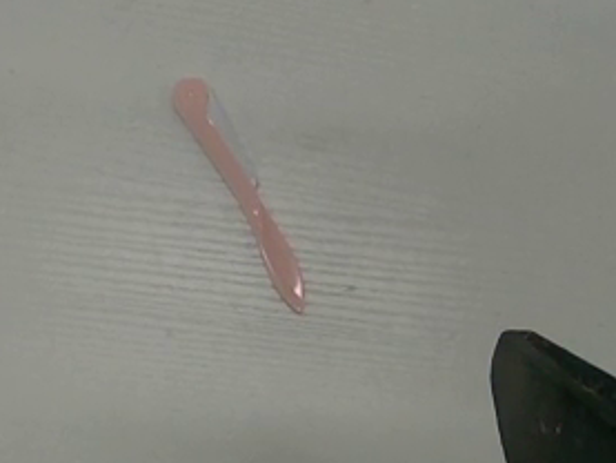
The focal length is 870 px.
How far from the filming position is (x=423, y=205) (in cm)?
35.6

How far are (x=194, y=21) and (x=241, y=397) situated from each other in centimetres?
15.6

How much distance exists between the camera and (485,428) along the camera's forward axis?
1.125ft

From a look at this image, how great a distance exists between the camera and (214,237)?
35.0 cm

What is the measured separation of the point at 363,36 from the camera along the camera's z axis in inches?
14.42

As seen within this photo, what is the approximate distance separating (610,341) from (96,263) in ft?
0.68

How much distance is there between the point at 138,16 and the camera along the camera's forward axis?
36.3 centimetres

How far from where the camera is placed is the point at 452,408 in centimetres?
34.3

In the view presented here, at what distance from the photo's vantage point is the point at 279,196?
1.160 feet

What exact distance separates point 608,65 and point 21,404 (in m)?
0.28

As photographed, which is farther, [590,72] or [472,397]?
[590,72]

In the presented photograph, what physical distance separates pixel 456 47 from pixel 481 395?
0.469ft

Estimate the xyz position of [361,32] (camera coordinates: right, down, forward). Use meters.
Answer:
(0.022, -0.083, 0.366)

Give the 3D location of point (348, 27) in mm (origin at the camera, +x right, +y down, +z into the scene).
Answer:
(16, -85, 367)

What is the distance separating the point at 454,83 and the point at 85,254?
16.7 cm

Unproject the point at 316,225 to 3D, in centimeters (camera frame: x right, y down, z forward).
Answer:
(0.3, -0.2, 35.2)

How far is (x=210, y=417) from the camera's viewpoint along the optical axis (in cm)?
33.9

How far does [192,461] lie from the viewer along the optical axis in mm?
336

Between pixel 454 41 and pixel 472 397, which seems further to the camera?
pixel 454 41

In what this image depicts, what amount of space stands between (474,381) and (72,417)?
0.522 ft
